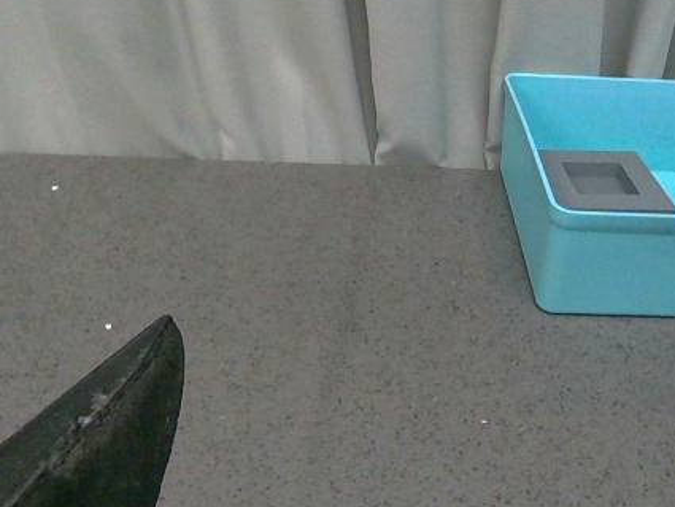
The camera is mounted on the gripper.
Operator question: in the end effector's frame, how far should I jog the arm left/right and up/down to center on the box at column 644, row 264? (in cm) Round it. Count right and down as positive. [+18, +19]
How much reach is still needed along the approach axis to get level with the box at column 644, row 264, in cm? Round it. 30
